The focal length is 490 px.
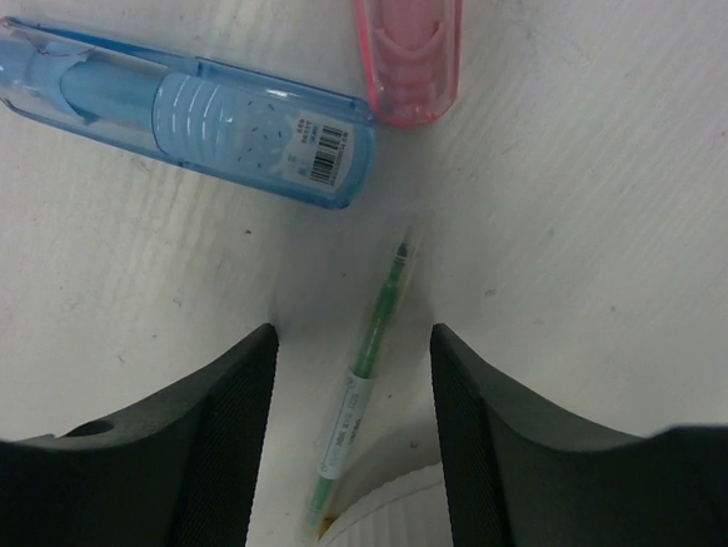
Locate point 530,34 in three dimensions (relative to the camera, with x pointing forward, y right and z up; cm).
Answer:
(11.3, 3.9, 5.6)

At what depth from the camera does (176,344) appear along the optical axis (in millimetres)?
153

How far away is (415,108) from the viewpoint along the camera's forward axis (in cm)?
11.2

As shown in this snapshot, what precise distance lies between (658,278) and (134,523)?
5.98 inches

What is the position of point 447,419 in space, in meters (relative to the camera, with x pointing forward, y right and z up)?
(0.121, 0.021, -0.037)

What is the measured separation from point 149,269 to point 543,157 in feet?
0.371

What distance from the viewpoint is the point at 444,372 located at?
0.126m

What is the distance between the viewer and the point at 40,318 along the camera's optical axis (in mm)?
146

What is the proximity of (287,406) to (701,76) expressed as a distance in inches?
6.05

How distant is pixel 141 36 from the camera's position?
0.110 meters

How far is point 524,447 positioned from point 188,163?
9.5cm

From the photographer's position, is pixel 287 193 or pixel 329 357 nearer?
pixel 287 193

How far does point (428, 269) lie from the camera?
0.144 meters

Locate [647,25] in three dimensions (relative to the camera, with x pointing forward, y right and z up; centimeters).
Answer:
(11.3, 6.7, 5.9)

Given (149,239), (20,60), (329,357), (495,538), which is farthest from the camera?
(329,357)

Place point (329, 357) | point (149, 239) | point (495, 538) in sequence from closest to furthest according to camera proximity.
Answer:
point (495, 538), point (149, 239), point (329, 357)

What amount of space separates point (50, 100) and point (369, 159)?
0.235 feet

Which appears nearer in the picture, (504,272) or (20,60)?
(20,60)

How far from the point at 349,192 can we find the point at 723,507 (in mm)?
97

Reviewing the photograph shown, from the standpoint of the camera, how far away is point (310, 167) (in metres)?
0.113

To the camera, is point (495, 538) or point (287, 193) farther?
point (287, 193)

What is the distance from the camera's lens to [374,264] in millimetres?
142

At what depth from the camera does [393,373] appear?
163mm
